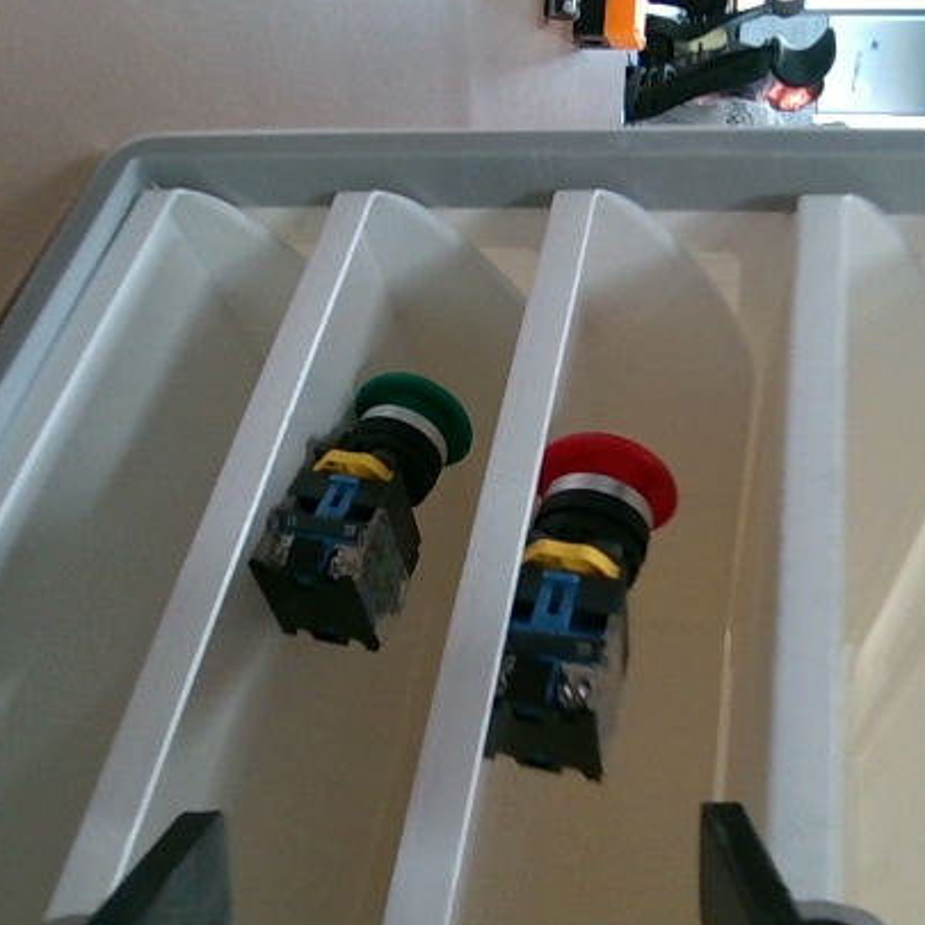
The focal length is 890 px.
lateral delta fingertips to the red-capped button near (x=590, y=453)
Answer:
2.6 cm to the right.
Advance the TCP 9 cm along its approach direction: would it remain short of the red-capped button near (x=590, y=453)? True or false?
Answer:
False.
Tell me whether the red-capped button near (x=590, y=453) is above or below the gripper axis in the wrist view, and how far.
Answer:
6.9 cm up.
